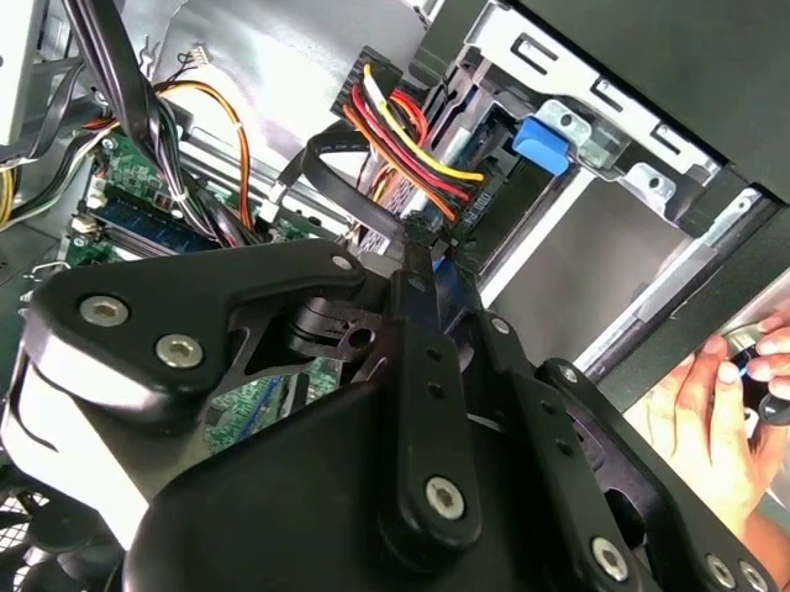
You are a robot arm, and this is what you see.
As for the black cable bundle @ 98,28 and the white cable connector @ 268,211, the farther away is the white cable connector.
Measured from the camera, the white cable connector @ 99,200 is 0.28 m away.
